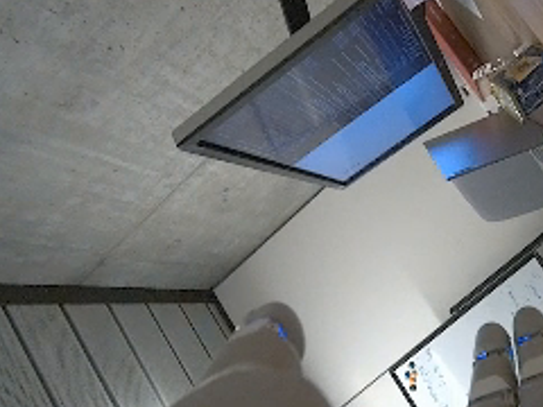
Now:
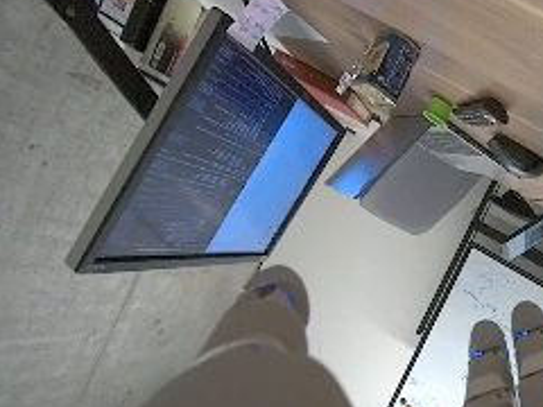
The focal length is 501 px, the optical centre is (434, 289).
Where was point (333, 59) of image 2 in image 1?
[480, 36]
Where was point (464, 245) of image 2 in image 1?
[527, 251]
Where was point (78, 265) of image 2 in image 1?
[183, 140]
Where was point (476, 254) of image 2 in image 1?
[534, 265]
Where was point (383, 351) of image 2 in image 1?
[411, 308]
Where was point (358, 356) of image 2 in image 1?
[388, 304]
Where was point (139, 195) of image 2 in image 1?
[257, 101]
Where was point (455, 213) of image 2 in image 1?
[531, 217]
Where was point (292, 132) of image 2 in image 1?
[414, 89]
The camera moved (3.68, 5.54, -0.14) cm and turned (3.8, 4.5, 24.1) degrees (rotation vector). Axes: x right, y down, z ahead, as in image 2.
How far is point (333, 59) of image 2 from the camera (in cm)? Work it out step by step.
Match in image 1: (480, 36)
Lens distortion: small, but non-square pixels can throw off triangulation
Estimated depth ≈ 107.0 cm
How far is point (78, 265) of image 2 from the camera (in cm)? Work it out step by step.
Match in image 1: (183, 140)
Lens distortion: small, but non-square pixels can throw off triangulation
Estimated depth ≈ 66.6 cm
